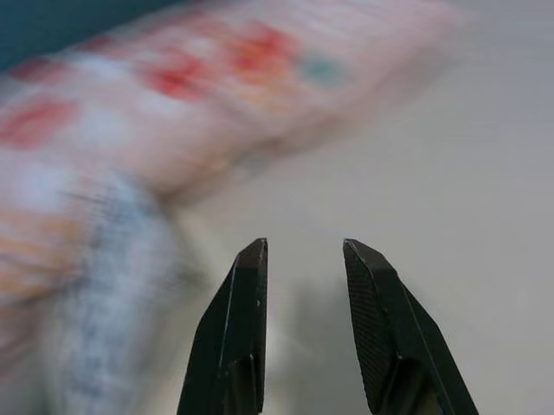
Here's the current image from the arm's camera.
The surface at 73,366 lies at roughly 0.23 m from the camera.
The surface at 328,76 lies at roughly 0.36 m from the camera.
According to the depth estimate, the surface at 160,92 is 0.32 m from the camera.
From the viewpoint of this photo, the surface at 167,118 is 0.32 m away.
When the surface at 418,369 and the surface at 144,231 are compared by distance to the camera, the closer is the surface at 418,369.
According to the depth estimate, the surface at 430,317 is 0.08 m from the camera.
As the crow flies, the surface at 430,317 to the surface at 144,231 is 0.26 m.
